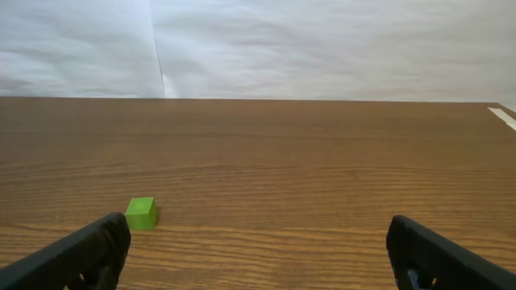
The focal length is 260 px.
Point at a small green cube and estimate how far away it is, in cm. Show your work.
Position in the image: (142, 212)
Edges: (141, 197), (141, 229)
Size in pixels = 229 − 197 = 32 px
Real size ≈ 3.6 cm
Distance from the camera = focal length × real size ÷ size in pixels = 260 × 3.6 ÷ 32 = 29.2 cm
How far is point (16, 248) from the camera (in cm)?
28.4
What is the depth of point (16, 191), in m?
0.360
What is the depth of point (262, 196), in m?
0.356
